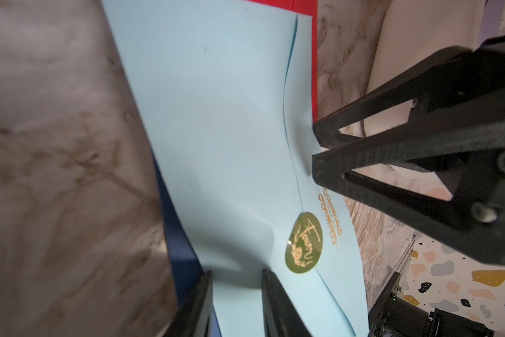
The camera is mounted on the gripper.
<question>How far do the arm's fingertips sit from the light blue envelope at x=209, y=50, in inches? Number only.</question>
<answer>3.8</answer>
